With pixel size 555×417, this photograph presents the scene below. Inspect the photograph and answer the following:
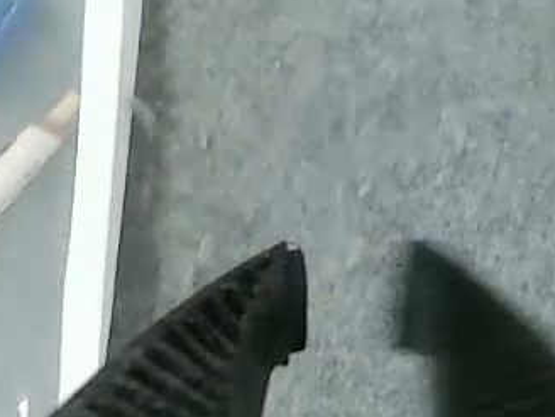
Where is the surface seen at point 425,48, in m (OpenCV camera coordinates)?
(0.045, -0.048, 0.227)

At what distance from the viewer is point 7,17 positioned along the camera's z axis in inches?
9.39

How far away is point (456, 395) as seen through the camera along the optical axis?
9.8 centimetres

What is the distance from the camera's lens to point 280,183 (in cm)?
23.7

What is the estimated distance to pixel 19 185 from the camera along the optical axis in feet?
0.807

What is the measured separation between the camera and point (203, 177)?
24.0cm

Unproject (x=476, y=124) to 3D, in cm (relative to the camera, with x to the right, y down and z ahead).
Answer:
(6.0, -2.5, 22.9)

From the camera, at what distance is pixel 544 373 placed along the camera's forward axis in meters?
0.099

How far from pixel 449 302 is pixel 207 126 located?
0.134 meters

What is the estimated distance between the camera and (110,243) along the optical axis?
0.241 meters

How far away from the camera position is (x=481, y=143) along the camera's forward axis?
22.9 cm

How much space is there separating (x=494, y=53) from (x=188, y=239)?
0.110 m

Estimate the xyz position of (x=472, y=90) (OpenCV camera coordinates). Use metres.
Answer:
(0.059, -0.036, 0.228)

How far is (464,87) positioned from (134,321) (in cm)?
12.6

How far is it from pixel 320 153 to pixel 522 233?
0.220ft

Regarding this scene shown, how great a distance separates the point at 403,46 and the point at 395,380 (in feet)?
0.342

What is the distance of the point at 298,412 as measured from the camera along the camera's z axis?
248 mm

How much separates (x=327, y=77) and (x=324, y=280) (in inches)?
2.47
